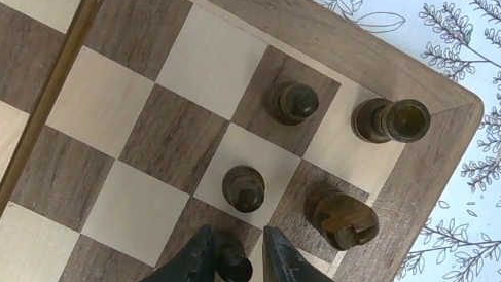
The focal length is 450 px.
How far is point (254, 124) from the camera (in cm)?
16.2
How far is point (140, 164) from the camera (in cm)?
16.1
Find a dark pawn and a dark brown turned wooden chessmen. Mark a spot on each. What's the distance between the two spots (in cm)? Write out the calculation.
Dark pawn: pixel (242, 181), depth ≈ 15.3 cm
Dark brown turned wooden chessmen: pixel (387, 119), depth ≈ 13.5 cm
Gap in the image plane ≈ 4.8 cm
Depth gap = 15.3 - 13.5 = 1.8 cm
Total distance = √(gap in the image plane² + depth gap²) = √(4.8² + 1.8²) = 5.1 cm
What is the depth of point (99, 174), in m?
0.16
